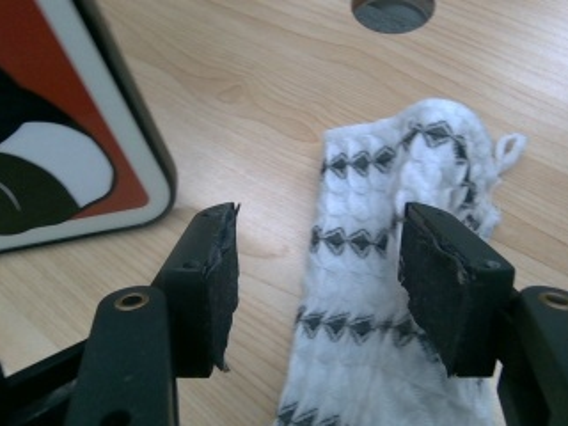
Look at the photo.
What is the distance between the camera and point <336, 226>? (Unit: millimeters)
Around 162 millimeters.
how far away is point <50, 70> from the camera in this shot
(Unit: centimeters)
Depth: 12.8 centimeters.
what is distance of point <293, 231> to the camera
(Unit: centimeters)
Looks like 18.1 centimeters.
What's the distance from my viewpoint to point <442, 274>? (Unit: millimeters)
Roughly 78 millimeters from the viewpoint.
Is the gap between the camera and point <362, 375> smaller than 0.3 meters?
Yep.
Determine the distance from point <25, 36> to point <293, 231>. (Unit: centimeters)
Close to 12.3 centimeters.
